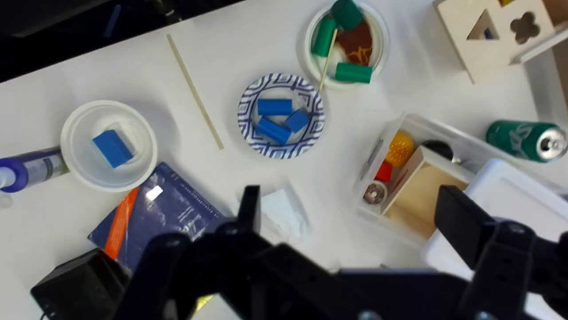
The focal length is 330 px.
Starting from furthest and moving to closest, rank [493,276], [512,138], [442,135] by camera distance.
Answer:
[442,135] > [512,138] > [493,276]

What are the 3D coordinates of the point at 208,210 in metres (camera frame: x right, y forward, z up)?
(-0.147, 0.614, -0.093)

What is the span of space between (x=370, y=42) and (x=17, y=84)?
2.045ft

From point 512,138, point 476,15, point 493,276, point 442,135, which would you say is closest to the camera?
point 493,276

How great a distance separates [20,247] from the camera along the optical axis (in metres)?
0.62

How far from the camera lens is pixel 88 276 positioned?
0.57 metres

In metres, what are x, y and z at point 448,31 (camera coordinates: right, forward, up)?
(0.233, 0.469, 0.187)

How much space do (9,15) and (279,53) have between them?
1.244 feet

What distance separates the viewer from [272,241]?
0.63m

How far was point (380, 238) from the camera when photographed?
0.66 m

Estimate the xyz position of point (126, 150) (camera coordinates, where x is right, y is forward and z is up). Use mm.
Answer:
(-289, 588, 20)

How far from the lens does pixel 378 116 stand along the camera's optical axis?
0.61m

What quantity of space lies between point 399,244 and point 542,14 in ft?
1.48

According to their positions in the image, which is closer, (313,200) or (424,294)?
(424,294)

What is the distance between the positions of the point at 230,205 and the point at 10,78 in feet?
1.50

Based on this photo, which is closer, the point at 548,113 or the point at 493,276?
the point at 493,276

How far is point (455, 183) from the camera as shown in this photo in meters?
0.57

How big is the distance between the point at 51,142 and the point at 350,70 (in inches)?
21.72

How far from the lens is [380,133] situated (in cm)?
62.0

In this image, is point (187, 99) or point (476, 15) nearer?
point (476, 15)

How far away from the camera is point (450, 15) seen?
18.26 inches

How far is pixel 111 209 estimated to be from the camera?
0.61 meters

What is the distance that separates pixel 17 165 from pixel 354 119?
541 millimetres
